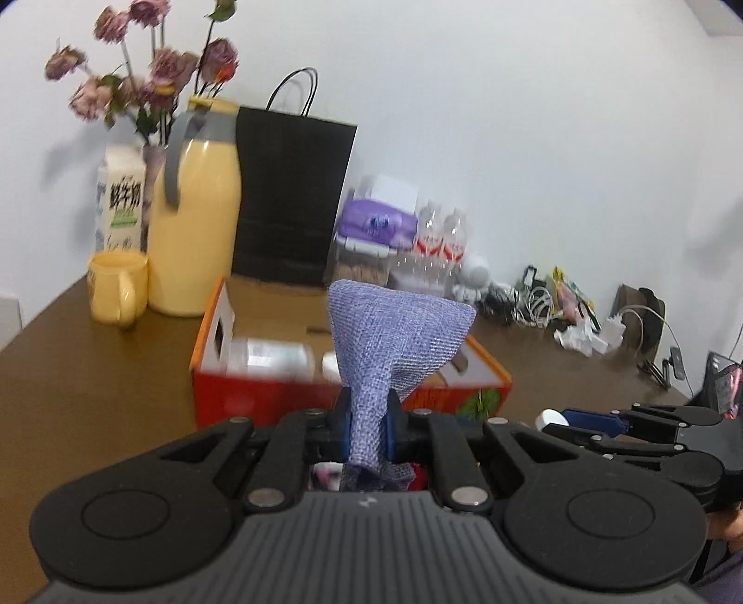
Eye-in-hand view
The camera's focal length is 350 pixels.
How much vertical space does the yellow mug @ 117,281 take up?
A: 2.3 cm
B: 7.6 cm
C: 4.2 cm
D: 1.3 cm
B
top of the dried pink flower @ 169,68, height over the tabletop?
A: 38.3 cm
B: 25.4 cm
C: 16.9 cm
A
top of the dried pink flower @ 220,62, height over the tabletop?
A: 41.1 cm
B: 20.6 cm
A
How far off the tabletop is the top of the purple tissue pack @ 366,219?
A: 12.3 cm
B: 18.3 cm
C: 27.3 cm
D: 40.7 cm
B
